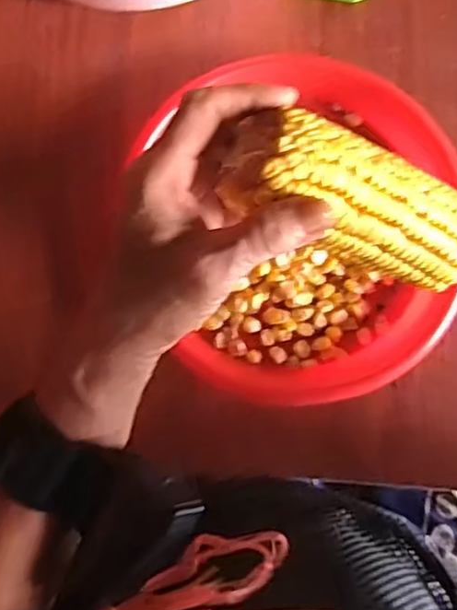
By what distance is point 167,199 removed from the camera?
261 millimetres

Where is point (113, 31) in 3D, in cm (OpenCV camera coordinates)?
(-7.8, -18.6, 40.8)

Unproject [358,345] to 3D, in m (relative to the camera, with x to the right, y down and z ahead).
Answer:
(0.075, 0.020, 0.404)

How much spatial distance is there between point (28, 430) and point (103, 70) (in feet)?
0.793

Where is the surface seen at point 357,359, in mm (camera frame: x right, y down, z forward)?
(74, 29, 404)

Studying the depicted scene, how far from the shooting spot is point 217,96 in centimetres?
26.9

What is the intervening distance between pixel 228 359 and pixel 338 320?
70 mm

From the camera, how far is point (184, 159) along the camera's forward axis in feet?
0.865

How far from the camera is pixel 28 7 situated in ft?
1.334

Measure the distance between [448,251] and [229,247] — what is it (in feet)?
0.341

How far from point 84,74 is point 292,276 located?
19.1cm

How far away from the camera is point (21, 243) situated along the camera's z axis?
0.394 meters

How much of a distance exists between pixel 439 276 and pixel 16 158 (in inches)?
10.35

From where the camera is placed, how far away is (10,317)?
1.278ft

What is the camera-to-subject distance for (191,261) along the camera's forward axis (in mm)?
254

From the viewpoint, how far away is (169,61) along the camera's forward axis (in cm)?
41.3

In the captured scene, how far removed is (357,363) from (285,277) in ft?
0.217

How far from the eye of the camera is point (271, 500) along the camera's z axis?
0.430 m
